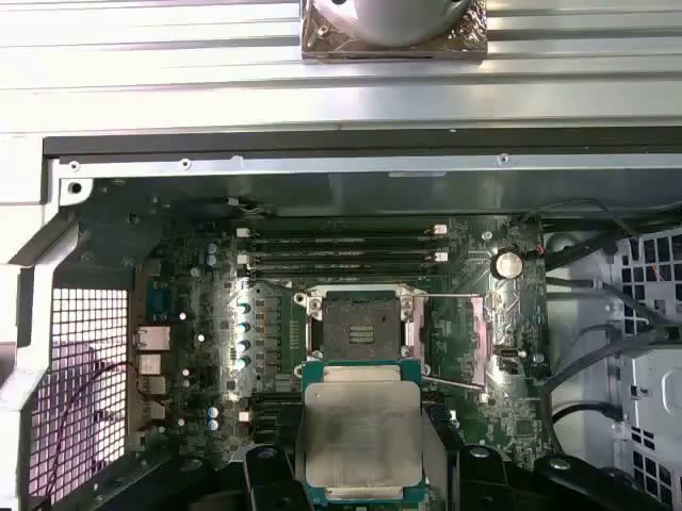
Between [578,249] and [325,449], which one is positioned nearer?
[325,449]

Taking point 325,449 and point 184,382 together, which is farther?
point 184,382

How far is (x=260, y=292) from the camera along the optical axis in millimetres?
328

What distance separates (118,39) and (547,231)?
0.407 m

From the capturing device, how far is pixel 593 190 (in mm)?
263

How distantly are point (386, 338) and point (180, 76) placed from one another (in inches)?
11.32

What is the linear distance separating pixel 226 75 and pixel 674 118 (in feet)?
1.254

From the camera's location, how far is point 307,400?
158mm

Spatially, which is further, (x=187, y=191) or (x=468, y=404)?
(x=468, y=404)

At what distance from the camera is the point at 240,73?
371 millimetres

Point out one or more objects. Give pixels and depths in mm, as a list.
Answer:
- coin battery (508, 263): 321 mm
- cpu cover (476, 340): 322 mm

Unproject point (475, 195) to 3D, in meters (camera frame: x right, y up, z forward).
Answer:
(0.090, 0.043, 0.277)

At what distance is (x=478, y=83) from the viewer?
36.4 centimetres

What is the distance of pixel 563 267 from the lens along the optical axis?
13.46 inches

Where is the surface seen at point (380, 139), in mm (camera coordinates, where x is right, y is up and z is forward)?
(18, 52, 183)

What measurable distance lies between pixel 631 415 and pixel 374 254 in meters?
0.190

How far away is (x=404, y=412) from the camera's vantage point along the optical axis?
157 millimetres

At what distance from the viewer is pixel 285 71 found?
0.370m
